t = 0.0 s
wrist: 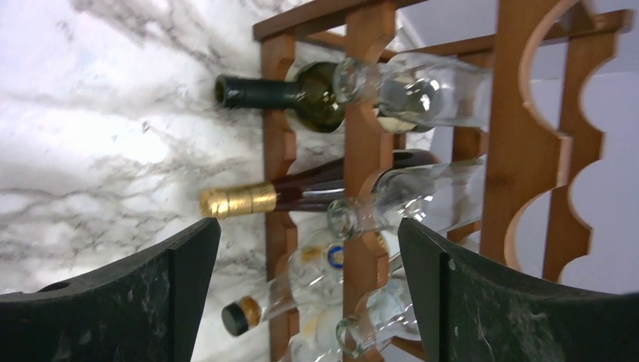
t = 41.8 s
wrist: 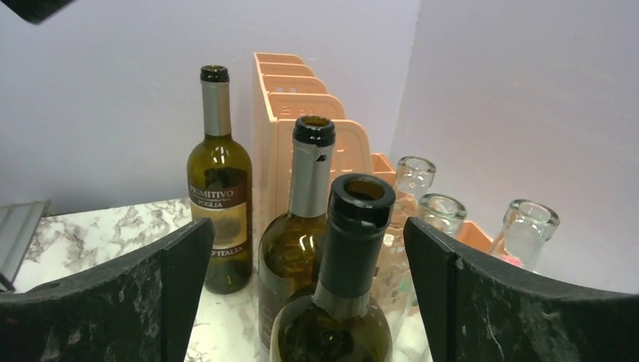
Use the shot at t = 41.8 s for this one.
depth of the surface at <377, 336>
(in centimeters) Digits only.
18
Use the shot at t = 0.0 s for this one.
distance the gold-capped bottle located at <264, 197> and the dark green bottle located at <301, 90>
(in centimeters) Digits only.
11
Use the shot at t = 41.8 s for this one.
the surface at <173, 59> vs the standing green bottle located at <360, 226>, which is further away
surface at <173, 59>
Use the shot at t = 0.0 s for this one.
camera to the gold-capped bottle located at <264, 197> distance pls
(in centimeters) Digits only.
30
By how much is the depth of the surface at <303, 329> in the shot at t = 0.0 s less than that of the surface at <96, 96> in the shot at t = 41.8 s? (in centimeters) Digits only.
11
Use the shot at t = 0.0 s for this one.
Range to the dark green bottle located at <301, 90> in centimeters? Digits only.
31
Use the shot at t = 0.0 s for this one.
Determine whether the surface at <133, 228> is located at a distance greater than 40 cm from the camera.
No
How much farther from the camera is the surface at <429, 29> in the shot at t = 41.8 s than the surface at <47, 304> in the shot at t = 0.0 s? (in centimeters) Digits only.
63
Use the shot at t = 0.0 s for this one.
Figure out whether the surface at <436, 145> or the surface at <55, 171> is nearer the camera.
surface at <55, 171>
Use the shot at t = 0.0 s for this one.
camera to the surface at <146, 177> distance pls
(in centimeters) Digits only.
27
